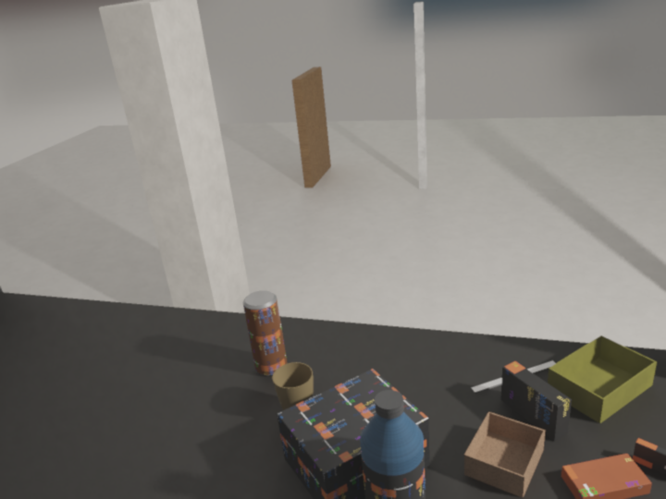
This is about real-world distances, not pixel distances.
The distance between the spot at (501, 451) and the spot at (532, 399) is 8 cm.
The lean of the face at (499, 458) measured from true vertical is 90 deg.
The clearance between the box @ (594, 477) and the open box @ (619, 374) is 7 cm.
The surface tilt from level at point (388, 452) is 59 deg.
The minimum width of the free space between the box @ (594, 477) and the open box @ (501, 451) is 3 cm.
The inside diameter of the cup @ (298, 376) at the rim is 6 cm.
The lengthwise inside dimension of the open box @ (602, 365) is 12 cm.
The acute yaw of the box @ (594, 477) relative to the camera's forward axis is 84 deg.
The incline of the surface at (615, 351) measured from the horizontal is 90 deg.
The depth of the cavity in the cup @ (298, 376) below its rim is 7 cm.
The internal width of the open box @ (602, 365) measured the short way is 8 cm.
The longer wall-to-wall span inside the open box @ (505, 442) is 8 cm.
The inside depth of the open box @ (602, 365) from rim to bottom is 4 cm.
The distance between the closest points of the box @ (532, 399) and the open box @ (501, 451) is 2 cm.
